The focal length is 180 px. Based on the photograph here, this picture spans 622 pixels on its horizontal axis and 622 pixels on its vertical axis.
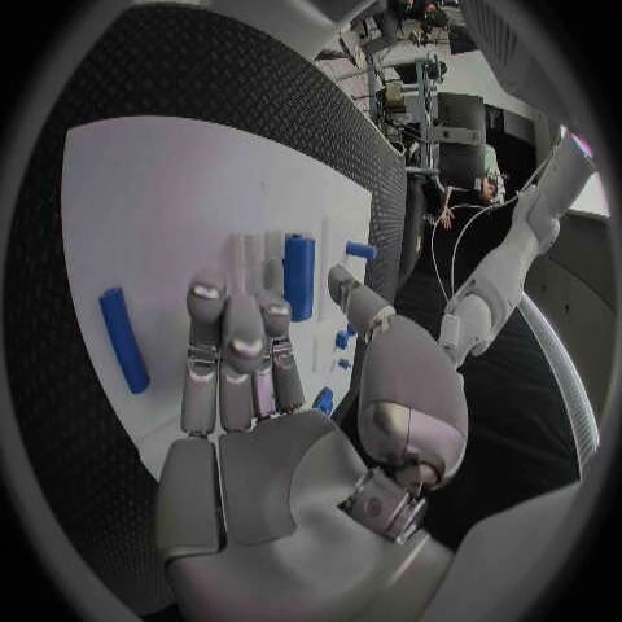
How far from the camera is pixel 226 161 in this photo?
0.319 feet

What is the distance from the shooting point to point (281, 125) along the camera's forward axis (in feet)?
0.403

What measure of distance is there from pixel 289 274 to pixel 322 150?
13.2 centimetres

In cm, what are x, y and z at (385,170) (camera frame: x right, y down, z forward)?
(18.6, -26.4, 33.4)

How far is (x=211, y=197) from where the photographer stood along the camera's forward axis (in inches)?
3.85

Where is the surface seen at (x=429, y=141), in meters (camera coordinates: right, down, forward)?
(0.748, -0.820, 0.705)

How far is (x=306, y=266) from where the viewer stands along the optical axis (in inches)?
5.63

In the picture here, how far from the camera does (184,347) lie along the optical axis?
0.347 ft

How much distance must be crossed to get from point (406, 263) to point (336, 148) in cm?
128.1

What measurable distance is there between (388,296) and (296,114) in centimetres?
54.7

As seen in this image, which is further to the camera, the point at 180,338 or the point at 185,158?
the point at 180,338

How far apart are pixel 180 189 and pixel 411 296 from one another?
223.0 cm

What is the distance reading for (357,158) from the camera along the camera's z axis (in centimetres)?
23.2

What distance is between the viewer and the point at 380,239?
38.0 centimetres

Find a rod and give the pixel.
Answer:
(122, 340)

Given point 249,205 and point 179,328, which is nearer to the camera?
point 179,328

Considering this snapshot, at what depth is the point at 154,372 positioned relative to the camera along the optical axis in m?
0.089

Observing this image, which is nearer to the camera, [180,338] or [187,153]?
[187,153]
